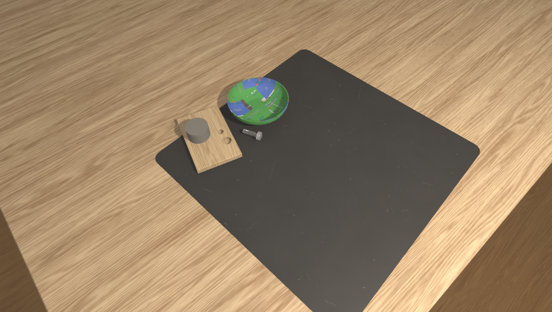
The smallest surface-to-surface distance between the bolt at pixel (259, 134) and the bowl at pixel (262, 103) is 0.9 cm.
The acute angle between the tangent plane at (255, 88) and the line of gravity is 50 degrees.
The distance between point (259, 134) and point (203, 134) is 9.5 cm.
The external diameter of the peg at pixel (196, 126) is 4.0 cm.
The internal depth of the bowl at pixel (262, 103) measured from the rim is 2.8 cm.
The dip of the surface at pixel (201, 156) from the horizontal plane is 0 degrees.
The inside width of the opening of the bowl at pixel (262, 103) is 10.9 cm.
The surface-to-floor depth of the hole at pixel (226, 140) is 0.7 cm.
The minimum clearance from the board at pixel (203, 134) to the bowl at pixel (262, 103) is 1.8 cm.
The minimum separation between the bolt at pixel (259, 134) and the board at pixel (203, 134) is 1.8 cm.
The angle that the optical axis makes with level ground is 55 degrees.
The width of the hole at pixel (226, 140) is 1.7 cm.
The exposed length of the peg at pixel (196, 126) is 2.3 cm.
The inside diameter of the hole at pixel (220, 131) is 1.1 cm.
